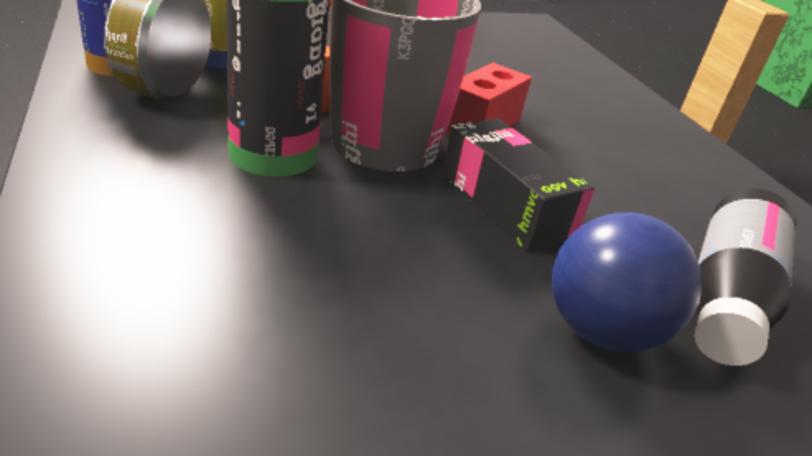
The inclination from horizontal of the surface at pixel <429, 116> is 84°.
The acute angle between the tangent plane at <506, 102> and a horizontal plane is 89°.
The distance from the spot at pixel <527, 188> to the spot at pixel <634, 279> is 10 centimetres.
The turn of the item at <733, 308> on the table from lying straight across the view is 62°.
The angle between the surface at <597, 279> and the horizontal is 64°.
